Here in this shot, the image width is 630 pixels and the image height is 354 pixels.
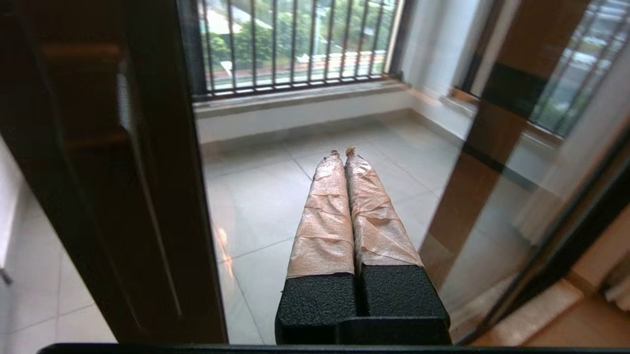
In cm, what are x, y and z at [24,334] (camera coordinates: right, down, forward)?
(-105.3, 55.6, 116.9)

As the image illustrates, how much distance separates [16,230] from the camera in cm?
149.1

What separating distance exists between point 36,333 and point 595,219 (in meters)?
1.990

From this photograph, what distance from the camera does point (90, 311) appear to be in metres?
1.234

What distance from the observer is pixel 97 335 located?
3.788 ft

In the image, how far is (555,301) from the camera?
1.194 meters

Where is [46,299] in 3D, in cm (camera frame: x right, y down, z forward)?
(-106.7, 47.0, 127.6)

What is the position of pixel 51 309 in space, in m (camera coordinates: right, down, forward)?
(-1.010, 0.495, 1.232)

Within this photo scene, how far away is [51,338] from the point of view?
44.57 inches

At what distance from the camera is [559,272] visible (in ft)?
4.069

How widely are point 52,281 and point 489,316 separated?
1671mm

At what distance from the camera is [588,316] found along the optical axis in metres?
1.201

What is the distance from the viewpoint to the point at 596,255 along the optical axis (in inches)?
45.46

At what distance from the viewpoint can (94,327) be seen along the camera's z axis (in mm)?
1181
